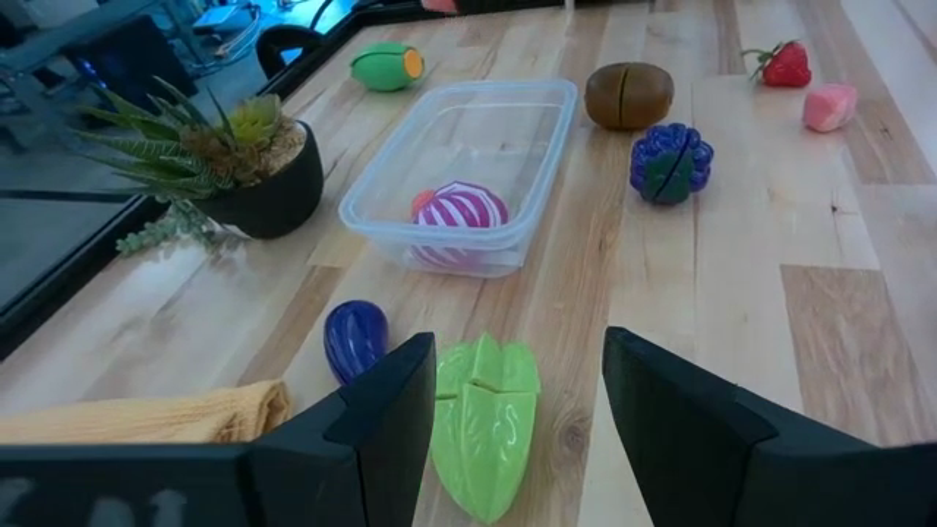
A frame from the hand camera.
Which direction, left or right, would a camera pan that heads toward the plant pot @ (286, 185)?

left

A card covers exactly one half of the image, right or left. Which half must it be if the plant pot @ (286, 185) is hidden?

left

